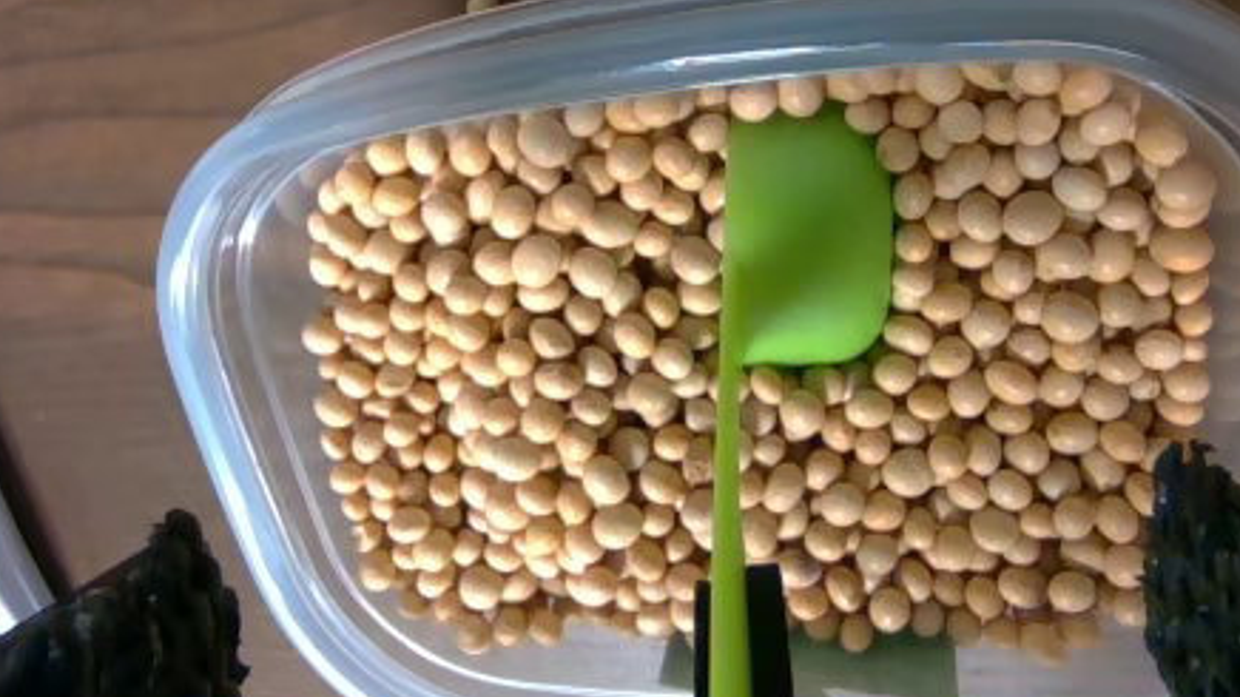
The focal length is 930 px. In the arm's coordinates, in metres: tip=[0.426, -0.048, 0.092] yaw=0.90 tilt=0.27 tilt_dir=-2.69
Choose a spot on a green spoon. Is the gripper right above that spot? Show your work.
Green spoon: pixel (806, 294)
Spot straight below the gripper: (736, 374)
Gap right in the picture ≈ 0.010 m
Gap up in the picture ≈ 0.015 m
Picture right, in the arm's axes = (cos(yaw), sin(yaw)) = (cos(0.90), sin(0.90)) = (0.622, 0.783)
Picture up, in the arm's axes = (-sin(yaw), cos(yaw)) = (-0.783, 0.622)
Move = gap right × picture right + gap up × picture up = 0.010 × (0.622, 0.783) + 0.015 × (-0.783, 0.622) = (-0.006, 0.017) m
Goal = tip + move = (0.426, -0.048) + (-0.006, 0.017) = (0.420, -0.031) m
Distance to move = √((-0.006)² + 0.017²) = 0.018 m
Lined up (within 0.02 m)? 0.018 < 0.02, so yes
